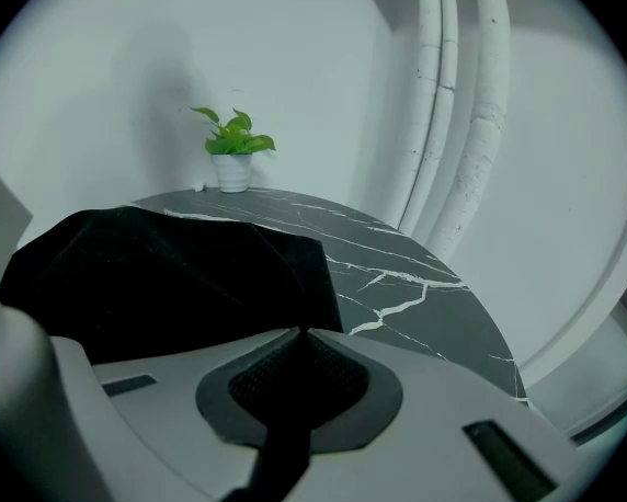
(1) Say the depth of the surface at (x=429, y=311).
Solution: About 14.2 cm.
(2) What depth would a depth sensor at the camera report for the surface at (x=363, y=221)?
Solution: Around 32.6 cm.
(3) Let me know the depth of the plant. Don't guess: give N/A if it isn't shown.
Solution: About 33.3 cm from the camera.
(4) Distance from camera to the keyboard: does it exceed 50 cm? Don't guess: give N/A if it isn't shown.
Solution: N/A
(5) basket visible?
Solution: no
